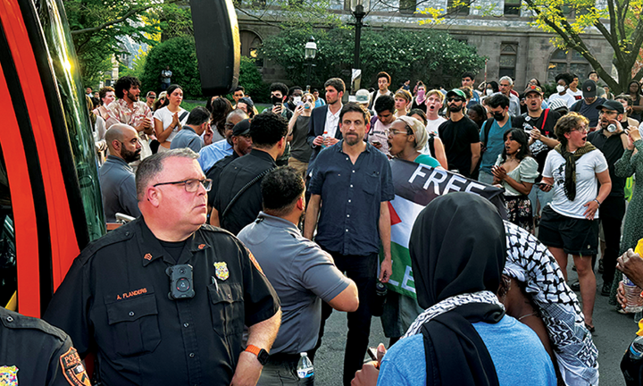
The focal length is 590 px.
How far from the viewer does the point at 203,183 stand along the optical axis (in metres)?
2.69

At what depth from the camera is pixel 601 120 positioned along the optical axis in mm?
7059

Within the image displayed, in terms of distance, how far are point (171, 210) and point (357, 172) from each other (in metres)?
2.40

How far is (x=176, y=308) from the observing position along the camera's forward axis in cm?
239

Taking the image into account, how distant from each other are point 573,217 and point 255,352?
4.28 m

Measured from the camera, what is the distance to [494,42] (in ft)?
113

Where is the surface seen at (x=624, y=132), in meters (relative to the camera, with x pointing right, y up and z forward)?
(3.65, 0.72, 7.08)

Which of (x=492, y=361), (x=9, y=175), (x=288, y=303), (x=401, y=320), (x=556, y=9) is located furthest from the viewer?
(x=556, y=9)

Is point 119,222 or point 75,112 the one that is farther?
point 119,222

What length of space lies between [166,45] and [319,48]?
797 centimetres

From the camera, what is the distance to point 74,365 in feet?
5.35

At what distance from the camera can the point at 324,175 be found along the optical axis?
4.85 m

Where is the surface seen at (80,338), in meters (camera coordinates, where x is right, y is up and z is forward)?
(-0.94, -0.57, 2.30)

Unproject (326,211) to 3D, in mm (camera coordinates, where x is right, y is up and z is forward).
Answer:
(39, -154, 4793)

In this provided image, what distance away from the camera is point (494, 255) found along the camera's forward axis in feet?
6.52

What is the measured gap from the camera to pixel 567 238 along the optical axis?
5.85 metres

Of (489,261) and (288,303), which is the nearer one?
(489,261)

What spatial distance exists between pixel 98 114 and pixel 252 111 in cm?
269

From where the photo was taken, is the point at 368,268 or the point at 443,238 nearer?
the point at 443,238

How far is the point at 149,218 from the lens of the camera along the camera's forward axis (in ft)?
8.38

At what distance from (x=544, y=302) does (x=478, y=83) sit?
32512 millimetres

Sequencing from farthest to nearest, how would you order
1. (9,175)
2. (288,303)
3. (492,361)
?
(288,303) → (9,175) → (492,361)

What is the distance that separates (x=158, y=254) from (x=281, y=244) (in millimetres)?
1014
